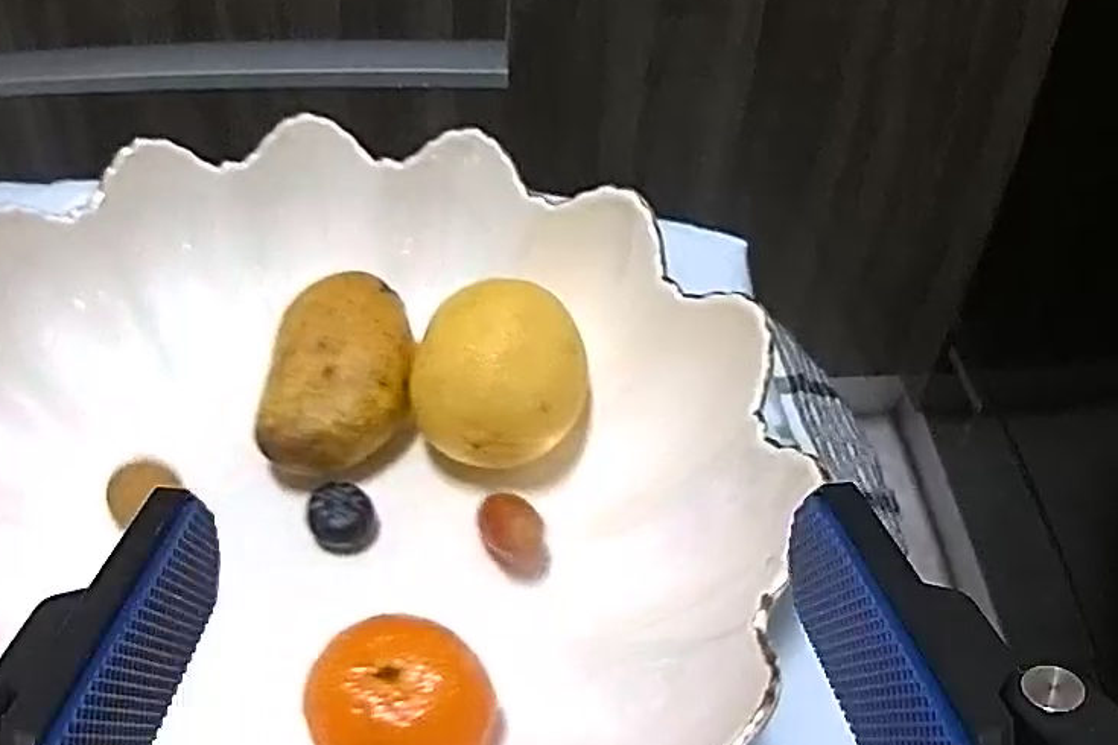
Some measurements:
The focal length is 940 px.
In the wrist camera image, does the yellow fruit located at (501, 368) need to be moved right or left to be at the white scalloped bowl located at (87, 341)?
1: right
2: left
-> 2: left
left or right: which way does the brown fruit located at (508, 526) go to reach the blueberry?
1: left
2: right
-> 1: left
Would the yellow fruit located at (501, 368) turn out narrow enough for fingers spreading to 0.04 m?
1: No
2: Yes
-> 1: No
Taking the blueberry as the starting point, is the white scalloped bowl located at (87, 341) up or down in the frame?
1: up
2: down
-> 1: up
